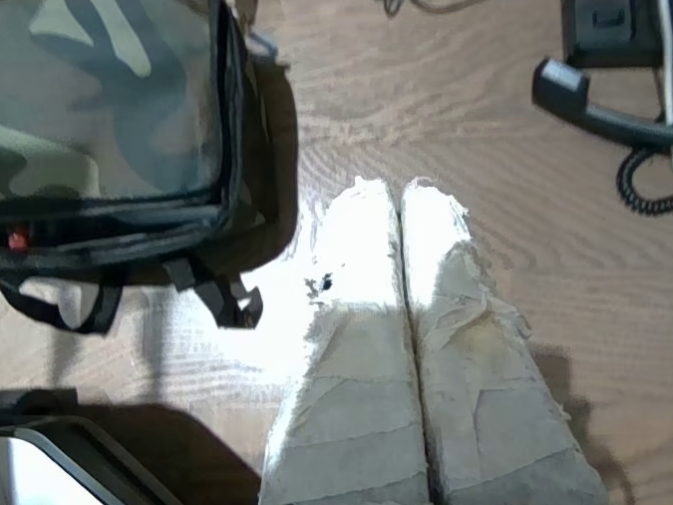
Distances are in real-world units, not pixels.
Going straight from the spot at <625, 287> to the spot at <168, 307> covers 46.9 centimeters.
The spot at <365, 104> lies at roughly 68.3 centimeters from the camera.
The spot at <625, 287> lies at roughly 65.0 centimeters from the camera.
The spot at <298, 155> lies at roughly 68.2 centimeters from the camera.
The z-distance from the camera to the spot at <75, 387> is 67.3 centimeters.
